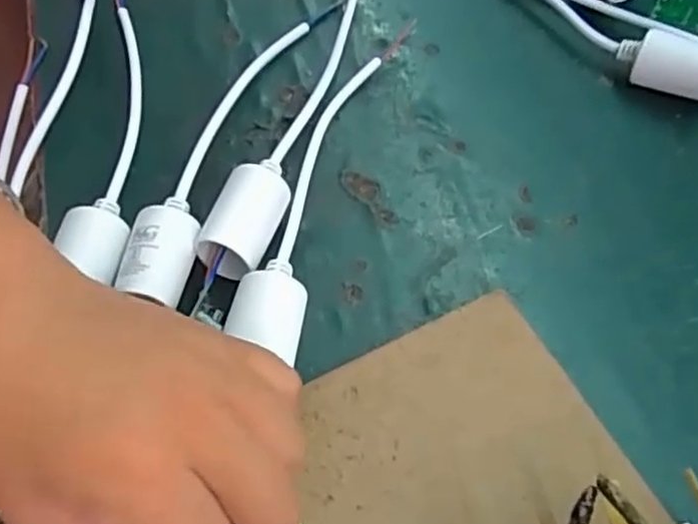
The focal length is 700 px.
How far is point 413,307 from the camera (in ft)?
0.978

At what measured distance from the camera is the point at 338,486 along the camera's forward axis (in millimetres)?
257

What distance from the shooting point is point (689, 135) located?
0.352m

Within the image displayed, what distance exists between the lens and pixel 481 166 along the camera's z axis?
33.7cm

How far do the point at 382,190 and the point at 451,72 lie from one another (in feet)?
0.278

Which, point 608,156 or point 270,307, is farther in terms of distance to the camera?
point 608,156

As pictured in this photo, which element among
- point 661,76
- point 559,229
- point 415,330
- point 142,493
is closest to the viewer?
point 142,493

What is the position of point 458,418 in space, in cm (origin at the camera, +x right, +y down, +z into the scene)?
(4.3, 6.1, 27.1)

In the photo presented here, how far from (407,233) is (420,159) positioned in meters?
0.042

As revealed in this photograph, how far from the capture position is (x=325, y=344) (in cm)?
28.8

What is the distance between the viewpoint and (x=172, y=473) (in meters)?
0.194

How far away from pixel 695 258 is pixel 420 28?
0.180 meters

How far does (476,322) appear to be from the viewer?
29.2cm

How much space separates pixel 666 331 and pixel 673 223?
0.057 meters

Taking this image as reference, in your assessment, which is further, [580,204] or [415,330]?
[580,204]

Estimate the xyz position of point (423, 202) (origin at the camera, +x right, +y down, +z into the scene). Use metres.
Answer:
(0.034, -0.027, 0.324)

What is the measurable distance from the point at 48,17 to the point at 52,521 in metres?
0.277

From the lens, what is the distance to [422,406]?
10.73 inches

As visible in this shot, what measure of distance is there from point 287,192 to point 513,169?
11.1cm

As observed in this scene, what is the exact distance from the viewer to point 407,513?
9.95 inches

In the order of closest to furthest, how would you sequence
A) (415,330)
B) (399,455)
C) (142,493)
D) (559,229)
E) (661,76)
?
1. (142,493)
2. (399,455)
3. (415,330)
4. (559,229)
5. (661,76)

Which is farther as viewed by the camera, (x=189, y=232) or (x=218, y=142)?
(x=218, y=142)

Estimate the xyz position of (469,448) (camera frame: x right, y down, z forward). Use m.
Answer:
(0.046, 0.071, 0.265)
